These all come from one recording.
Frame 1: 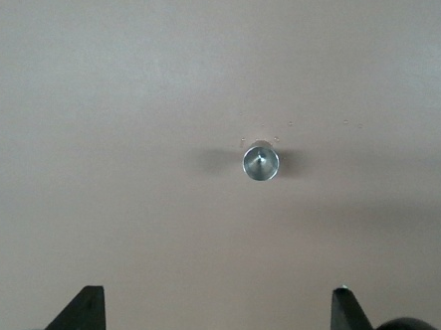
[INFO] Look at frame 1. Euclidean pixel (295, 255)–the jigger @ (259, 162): 17.4 cm
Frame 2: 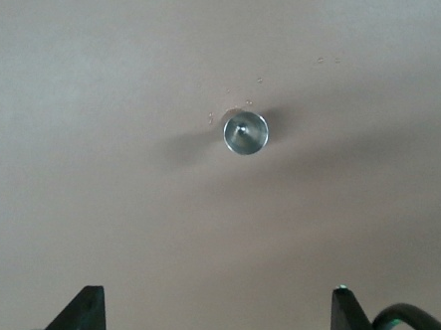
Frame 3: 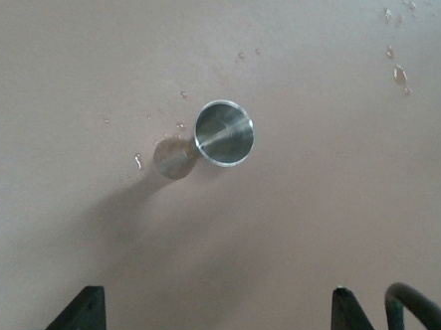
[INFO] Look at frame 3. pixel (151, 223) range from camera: 36.2 cm
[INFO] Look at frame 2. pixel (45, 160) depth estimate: 52.4 cm
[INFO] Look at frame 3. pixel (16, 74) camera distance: 33.2 cm
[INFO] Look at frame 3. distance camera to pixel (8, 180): 31.8 cm
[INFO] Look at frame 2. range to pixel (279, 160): 54.3 cm
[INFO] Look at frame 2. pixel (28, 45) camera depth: 49.5 cm
